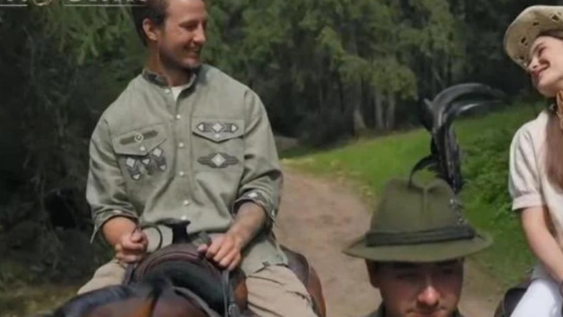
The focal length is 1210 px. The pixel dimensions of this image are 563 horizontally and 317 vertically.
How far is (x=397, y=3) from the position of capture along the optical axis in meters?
32.6

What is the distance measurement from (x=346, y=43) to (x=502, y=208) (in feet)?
55.8

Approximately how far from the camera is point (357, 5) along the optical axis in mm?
31615

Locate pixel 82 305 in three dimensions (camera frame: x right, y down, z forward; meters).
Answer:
(-0.59, 0.43, 3.57)

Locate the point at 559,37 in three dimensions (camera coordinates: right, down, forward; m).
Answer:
(1.03, -0.45, 4.49)

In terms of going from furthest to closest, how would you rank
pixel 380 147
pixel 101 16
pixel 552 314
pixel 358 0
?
pixel 358 0 > pixel 380 147 > pixel 101 16 > pixel 552 314

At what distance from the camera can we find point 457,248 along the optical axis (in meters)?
2.66

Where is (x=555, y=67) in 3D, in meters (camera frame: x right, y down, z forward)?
(1.01, -0.34, 4.45)

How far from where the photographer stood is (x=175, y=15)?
171 inches

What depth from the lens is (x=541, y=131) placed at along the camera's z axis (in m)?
4.51

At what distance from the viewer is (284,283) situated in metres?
4.45

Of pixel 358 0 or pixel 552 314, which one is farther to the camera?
pixel 358 0

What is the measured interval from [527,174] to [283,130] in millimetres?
33826

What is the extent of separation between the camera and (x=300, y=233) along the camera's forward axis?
15695 mm

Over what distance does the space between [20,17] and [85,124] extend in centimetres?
145

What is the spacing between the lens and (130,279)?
163 inches

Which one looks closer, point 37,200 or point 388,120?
point 37,200

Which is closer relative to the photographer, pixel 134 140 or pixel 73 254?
pixel 134 140

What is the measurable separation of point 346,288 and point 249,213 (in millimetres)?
8340

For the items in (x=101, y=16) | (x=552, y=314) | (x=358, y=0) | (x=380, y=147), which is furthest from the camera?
(x=358, y=0)

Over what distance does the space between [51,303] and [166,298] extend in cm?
783

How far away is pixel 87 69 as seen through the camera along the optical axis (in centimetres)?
1182

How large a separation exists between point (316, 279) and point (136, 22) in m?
1.52
